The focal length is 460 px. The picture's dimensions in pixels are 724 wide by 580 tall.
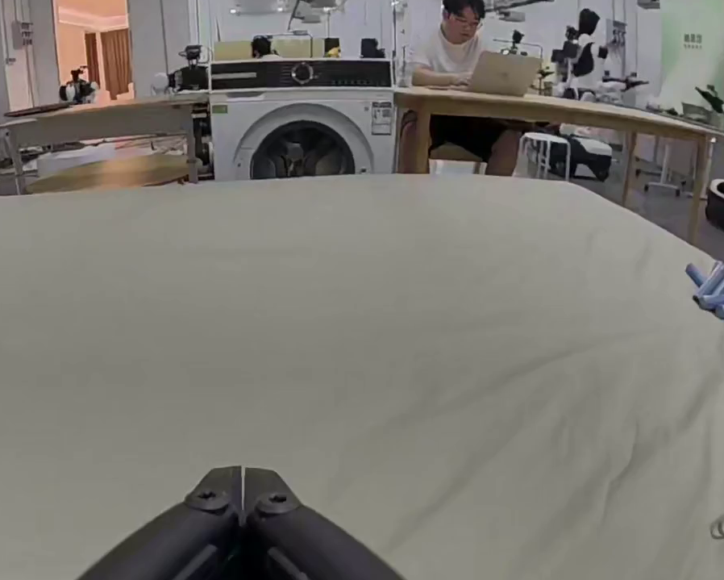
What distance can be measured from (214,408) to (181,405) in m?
0.025

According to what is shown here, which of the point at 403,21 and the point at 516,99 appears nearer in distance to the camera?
the point at 516,99

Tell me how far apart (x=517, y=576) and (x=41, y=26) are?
23.314ft

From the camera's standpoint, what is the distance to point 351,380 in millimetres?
356

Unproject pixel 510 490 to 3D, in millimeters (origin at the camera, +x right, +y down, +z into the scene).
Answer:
(98, 123, 266)

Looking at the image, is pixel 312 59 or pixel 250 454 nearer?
pixel 250 454

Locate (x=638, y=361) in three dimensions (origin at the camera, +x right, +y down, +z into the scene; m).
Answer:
(0.272, 0.069, 0.400)

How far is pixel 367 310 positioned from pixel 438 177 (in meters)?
0.660

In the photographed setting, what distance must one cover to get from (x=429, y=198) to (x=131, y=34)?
19.862 ft

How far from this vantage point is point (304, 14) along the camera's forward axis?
6.935 metres

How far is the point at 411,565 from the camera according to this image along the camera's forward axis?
0.709 feet

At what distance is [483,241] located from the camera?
662 mm

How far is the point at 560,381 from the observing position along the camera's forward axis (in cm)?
36.9

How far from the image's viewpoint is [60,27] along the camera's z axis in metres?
4.711

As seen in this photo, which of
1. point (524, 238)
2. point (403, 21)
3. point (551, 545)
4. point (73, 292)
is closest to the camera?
point (551, 545)

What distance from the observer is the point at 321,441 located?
0.292 meters

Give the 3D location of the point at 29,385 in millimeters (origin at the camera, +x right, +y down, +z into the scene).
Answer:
(-260, 82, 294)

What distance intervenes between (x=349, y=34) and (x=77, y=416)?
8.155m

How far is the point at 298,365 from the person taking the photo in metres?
0.368

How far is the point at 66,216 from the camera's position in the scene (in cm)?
70.0

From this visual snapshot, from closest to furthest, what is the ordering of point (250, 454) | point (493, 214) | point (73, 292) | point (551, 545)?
point (551, 545)
point (250, 454)
point (73, 292)
point (493, 214)

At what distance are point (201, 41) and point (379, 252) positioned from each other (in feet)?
21.833

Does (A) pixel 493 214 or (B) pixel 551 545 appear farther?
(A) pixel 493 214
